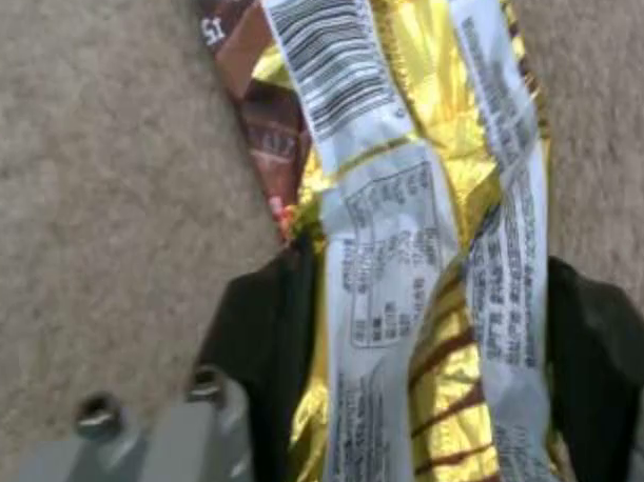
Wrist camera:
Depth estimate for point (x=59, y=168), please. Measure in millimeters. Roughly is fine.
132 mm

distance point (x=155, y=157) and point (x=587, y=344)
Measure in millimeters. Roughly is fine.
106 mm

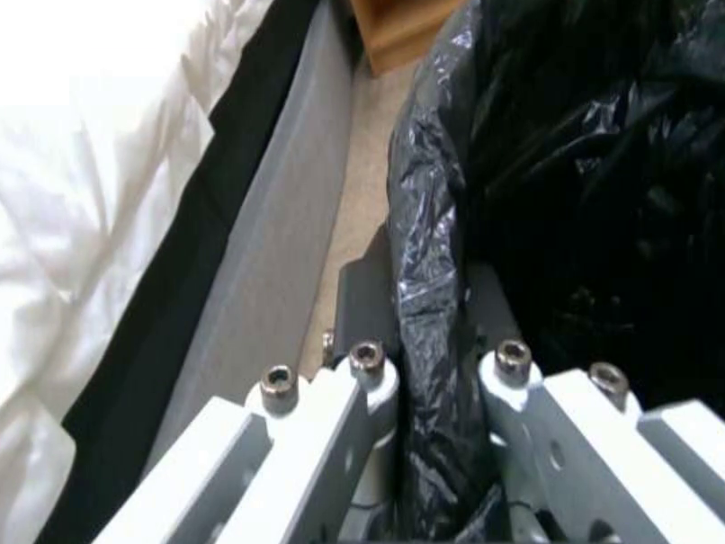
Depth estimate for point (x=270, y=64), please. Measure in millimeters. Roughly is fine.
848 mm

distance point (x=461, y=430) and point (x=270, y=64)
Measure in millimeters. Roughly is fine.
847 mm

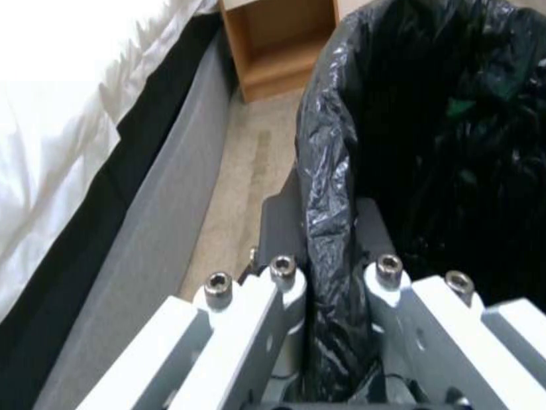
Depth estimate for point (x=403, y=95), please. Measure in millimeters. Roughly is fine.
170 mm

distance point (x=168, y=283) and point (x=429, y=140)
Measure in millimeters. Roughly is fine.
642 mm

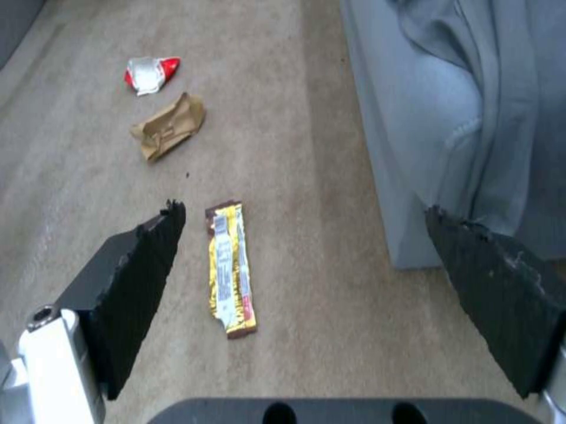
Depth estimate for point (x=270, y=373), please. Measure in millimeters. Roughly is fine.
451 mm

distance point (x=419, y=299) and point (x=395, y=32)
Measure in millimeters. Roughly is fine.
315 mm

